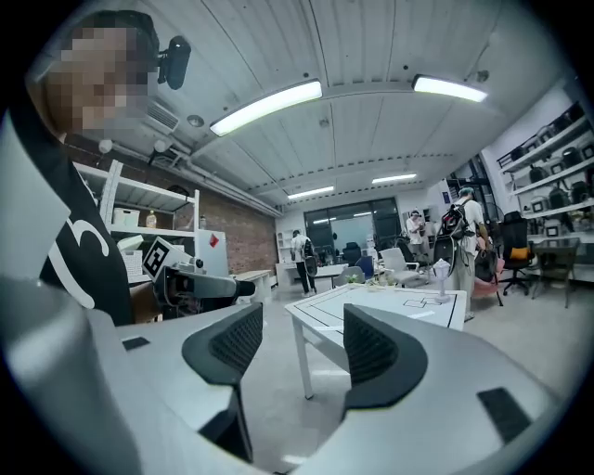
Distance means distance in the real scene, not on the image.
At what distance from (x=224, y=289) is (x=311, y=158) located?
3.12 m

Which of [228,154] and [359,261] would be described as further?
[359,261]

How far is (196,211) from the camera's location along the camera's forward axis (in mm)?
1541

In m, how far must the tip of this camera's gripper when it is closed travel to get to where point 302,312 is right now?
0.69

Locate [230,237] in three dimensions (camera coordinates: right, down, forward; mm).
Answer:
(-1569, 16, 3061)

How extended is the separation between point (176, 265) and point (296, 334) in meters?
0.86

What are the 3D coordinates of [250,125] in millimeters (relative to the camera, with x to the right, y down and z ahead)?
(-628, -1449, 1493)

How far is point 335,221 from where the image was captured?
5063 millimetres

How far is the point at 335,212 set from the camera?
5.06 meters

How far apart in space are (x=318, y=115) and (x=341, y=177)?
7.406 feet

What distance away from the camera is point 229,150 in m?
2.11

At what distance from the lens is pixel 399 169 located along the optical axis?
3.18 metres

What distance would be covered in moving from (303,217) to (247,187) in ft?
7.65

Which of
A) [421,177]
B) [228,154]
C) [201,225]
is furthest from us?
[421,177]

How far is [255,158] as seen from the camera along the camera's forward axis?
2.49 meters

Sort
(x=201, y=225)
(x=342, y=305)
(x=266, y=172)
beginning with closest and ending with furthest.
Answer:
(x=342, y=305)
(x=201, y=225)
(x=266, y=172)

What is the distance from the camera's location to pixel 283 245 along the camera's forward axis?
5258 millimetres

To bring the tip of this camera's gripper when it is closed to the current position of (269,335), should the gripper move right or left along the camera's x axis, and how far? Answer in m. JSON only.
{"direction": "left", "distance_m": 0.406}

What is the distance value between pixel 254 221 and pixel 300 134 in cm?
282.1

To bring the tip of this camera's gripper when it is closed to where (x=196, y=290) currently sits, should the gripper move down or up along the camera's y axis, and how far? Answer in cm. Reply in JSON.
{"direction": "down", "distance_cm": 2.4}

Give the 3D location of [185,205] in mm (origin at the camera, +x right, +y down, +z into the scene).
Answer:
(-1530, -419, 1569)

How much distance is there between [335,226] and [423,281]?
3302 millimetres

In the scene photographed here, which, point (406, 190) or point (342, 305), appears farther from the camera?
point (406, 190)

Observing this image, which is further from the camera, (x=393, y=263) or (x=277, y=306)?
(x=277, y=306)

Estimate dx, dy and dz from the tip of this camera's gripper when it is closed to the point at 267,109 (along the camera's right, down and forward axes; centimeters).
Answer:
(-31.0, -137.1, 103.7)

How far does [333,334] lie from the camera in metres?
0.46

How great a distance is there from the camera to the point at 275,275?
4.90 meters
